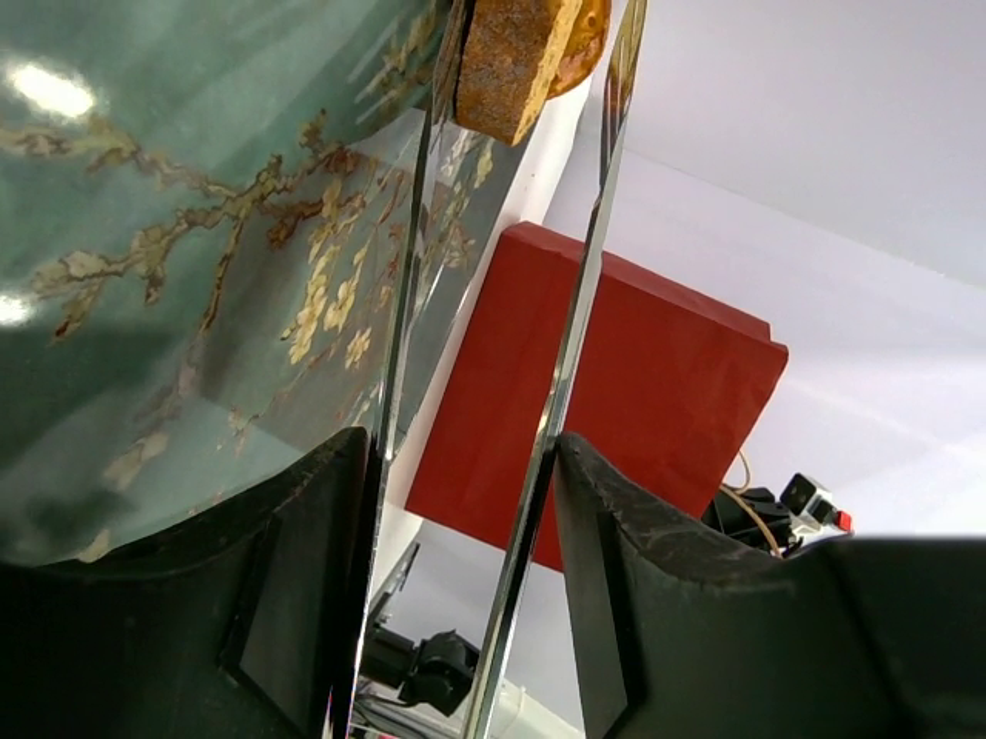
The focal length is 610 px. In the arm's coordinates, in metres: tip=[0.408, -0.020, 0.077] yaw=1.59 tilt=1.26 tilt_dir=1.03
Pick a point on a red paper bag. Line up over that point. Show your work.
Red paper bag: pixel (680, 370)
Going straight down, the gripper lands at: (259, 367)
Gap right in the image ≈ 0.130 m
Gap up in the image ≈ -0.347 m
Image right, in the arm's axes = (cos(yaw), sin(yaw)) = (cos(1.59), sin(1.59)) = (-0.019, 1.000)
Image up, in the arm's axes = (-sin(yaw), cos(yaw)) = (-1.000, -0.019)
Move = gap right · image right + gap up · image up = 0.130 · (-0.019, 1.000) + (-0.347) · (-1.000, -0.019) = (0.345, 0.137) m
Goal = tip + move = (0.408, -0.020) + (0.345, 0.137) = (0.753, 0.117) m
Distance to move = √(0.345² + 0.137²) = 0.371 m
Lined up already (within 0.02 m)? 0.371 ≥ 0.02, so no
